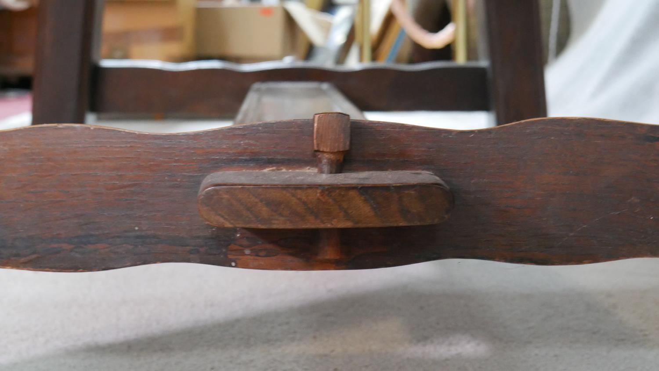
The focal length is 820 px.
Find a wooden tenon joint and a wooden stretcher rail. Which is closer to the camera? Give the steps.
Wooden tenon joint: at (324, 194), depth ~ 30.3 cm
Wooden stretcher rail: at (239, 80), depth ~ 66.9 cm
Depths: 30.3 < 66.9
Closer to the camera: wooden tenon joint
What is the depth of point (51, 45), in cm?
55.1
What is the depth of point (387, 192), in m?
0.305
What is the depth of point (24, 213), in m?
0.327
